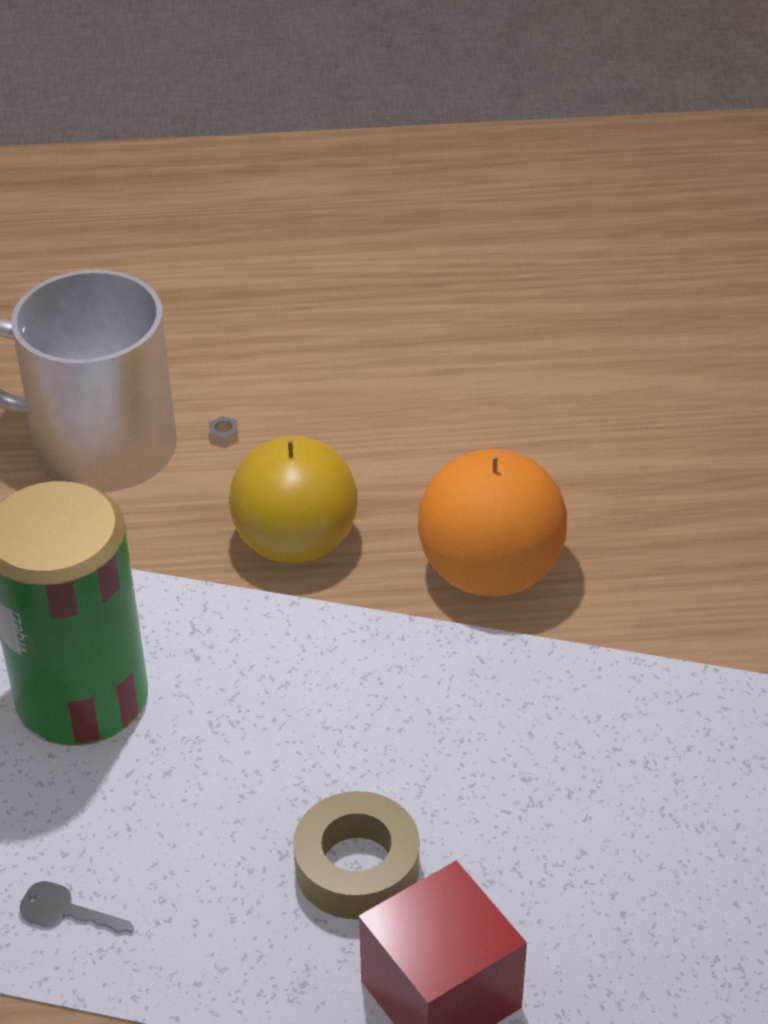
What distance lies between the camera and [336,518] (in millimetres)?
986

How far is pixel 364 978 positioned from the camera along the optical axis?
82.6cm

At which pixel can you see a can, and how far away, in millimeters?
[69,614], 859 millimeters

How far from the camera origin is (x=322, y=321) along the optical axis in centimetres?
116.7

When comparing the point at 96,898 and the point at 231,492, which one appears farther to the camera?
the point at 231,492

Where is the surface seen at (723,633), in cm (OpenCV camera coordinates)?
(17.5, 6.3, 97.9)

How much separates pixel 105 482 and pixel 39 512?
18.5 centimetres

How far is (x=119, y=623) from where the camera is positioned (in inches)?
34.81

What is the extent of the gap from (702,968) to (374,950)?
0.490 feet

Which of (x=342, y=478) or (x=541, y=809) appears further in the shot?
(x=342, y=478)

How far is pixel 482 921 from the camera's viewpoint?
2.607 ft

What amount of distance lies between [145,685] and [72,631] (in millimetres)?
81

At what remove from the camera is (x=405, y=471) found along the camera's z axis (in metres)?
1.069

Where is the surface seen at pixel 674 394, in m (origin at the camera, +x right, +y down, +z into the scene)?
(0.170, -0.069, 1.115)

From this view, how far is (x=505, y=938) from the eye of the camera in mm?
789

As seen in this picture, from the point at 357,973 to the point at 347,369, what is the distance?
415mm

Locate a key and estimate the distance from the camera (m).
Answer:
[62, 906], 0.857 m

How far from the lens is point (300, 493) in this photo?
97.5 centimetres
